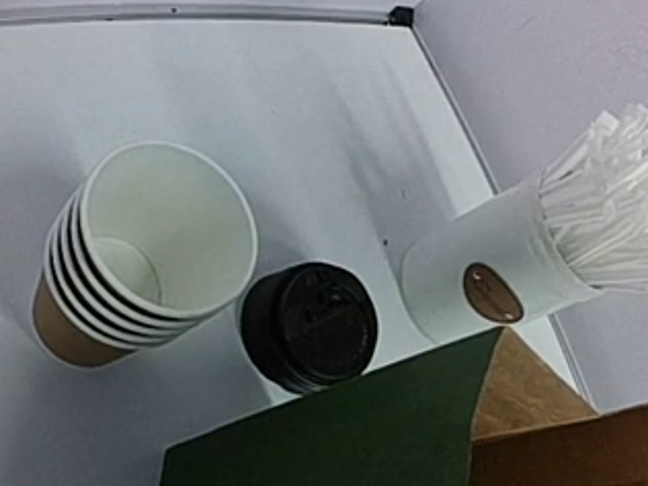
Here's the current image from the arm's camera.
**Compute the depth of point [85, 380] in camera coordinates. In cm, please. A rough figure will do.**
In this image, the depth of point [85, 380] is roughly 39 cm.

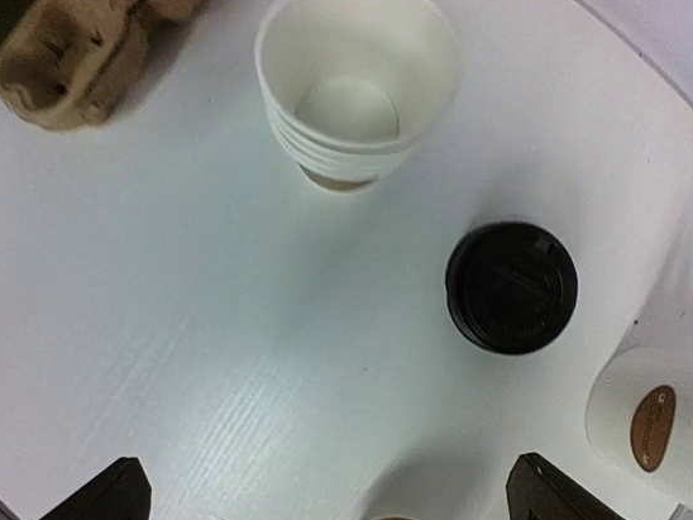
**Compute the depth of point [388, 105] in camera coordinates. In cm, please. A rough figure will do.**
In this image, the depth of point [388, 105] is roughly 25 cm.

